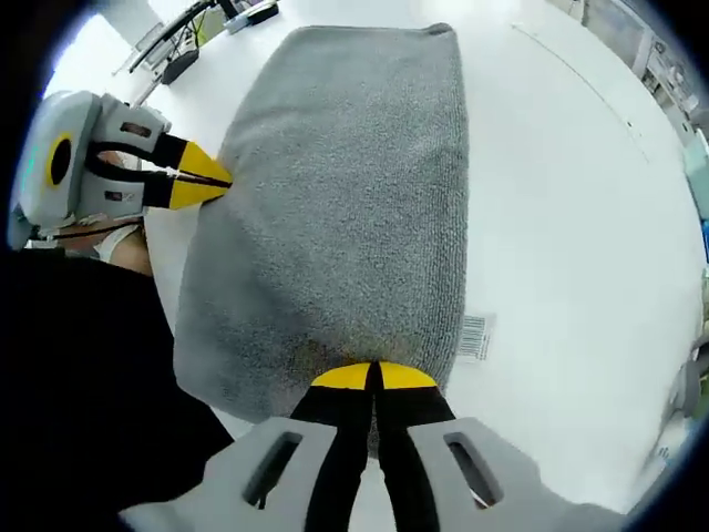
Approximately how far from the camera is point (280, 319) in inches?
5.10

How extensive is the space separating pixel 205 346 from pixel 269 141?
0.533 feet

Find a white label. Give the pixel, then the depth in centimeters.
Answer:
(474, 336), 11.9 centimeters

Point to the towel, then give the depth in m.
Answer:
[343,211], 0.135 m

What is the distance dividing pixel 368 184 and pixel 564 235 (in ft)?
0.455

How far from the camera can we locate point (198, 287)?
143 mm

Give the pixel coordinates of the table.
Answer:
(576, 200)

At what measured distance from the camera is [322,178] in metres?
0.140

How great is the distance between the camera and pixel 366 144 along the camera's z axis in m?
0.140

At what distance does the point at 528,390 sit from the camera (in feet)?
0.352

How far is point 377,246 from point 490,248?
6.7cm

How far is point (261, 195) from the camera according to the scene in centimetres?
14.5

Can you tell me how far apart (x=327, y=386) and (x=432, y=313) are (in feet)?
0.220

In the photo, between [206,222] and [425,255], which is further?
[206,222]

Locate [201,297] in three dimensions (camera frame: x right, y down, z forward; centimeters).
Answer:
(-12.6, 3.0, 14.2)

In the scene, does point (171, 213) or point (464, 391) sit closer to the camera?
point (464, 391)

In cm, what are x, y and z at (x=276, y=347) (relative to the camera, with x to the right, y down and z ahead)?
(-5.6, 5.5, 12.8)

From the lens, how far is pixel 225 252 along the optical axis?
143 millimetres

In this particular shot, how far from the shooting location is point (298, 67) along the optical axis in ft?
0.554

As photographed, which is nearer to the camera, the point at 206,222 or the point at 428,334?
the point at 428,334
